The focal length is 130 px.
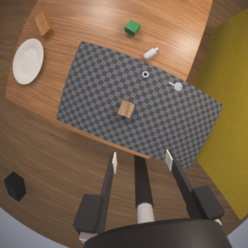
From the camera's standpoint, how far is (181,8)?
0.31 meters

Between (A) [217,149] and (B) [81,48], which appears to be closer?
(B) [81,48]

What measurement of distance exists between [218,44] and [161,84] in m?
0.93

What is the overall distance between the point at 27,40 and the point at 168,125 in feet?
2.17

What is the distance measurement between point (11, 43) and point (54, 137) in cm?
138.4

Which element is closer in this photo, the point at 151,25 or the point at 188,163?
the point at 151,25

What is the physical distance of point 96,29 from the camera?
0.35 metres

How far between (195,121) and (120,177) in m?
1.18

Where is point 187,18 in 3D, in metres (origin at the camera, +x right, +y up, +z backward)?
(0.222, 0.383, -0.317)

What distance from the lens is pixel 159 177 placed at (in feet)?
4.45

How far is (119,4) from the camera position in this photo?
321 mm

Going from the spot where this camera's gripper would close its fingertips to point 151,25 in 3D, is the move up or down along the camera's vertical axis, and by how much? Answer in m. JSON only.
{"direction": "up", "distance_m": 0.373}

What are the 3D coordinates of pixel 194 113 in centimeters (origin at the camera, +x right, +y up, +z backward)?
(24.9, 3.6, -41.6)

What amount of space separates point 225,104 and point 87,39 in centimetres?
74.6

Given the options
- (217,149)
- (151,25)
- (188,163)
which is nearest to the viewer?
(151,25)

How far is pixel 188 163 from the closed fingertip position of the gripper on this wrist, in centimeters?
41.9

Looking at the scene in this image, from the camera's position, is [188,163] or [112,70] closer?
[112,70]

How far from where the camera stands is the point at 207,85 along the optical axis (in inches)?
31.87

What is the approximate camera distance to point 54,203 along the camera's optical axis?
1.65 metres

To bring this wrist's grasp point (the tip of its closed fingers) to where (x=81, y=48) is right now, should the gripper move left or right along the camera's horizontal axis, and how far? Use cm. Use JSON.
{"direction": "left", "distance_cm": 17.0}

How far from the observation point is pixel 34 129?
128.2 centimetres

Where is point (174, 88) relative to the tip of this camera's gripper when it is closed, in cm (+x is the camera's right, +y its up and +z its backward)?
(14.5, 15.9, -24.0)

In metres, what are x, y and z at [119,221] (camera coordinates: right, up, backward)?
(-0.096, -1.558, -1.661)

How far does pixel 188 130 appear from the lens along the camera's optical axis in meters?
0.43

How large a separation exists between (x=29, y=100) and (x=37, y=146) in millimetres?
1188

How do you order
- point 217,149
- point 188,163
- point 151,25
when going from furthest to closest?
point 217,149 → point 188,163 → point 151,25

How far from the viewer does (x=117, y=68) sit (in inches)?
15.39
